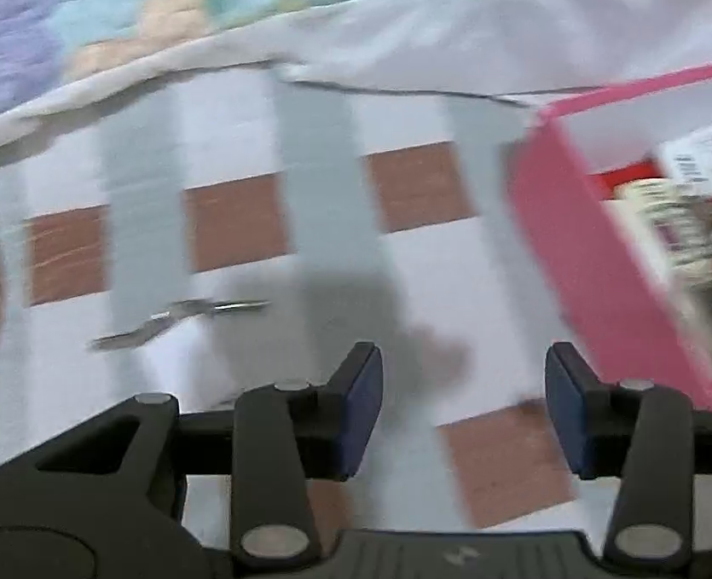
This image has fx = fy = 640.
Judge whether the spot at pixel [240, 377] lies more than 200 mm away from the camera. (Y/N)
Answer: Y.
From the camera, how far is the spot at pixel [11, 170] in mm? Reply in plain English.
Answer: The spot at pixel [11, 170] sits 429 mm from the camera.
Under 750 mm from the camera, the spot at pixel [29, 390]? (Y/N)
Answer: Y.
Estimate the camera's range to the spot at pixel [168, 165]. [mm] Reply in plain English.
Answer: From the viewpoint of this photo, the spot at pixel [168, 165] is 456 mm away.
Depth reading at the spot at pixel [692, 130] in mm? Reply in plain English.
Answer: The spot at pixel [692, 130] appears at a camera distance of 436 mm.
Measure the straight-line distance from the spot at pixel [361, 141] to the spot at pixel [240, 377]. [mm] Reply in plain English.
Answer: distance from the spot at pixel [361, 141] to the spot at pixel [240, 377] is roughly 197 mm
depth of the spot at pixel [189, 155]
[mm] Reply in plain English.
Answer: Seen from the camera, the spot at pixel [189, 155] lies at a depth of 458 mm.
